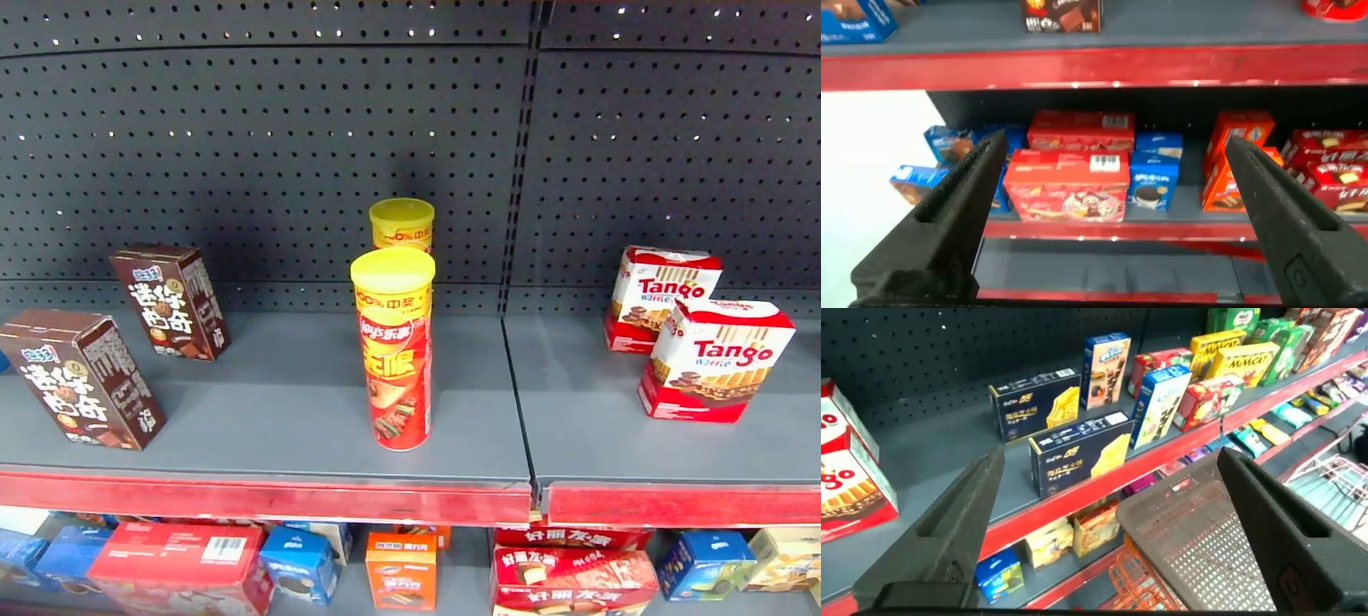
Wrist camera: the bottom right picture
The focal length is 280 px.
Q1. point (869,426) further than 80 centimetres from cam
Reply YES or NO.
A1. NO

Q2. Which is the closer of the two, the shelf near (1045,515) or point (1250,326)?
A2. shelf near (1045,515)

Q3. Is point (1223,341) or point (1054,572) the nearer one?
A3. point (1223,341)

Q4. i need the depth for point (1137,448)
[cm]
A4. 56.0

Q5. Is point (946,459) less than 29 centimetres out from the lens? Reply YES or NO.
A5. NO

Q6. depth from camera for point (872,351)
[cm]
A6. 45.4

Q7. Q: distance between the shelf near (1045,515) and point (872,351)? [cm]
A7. 39.2

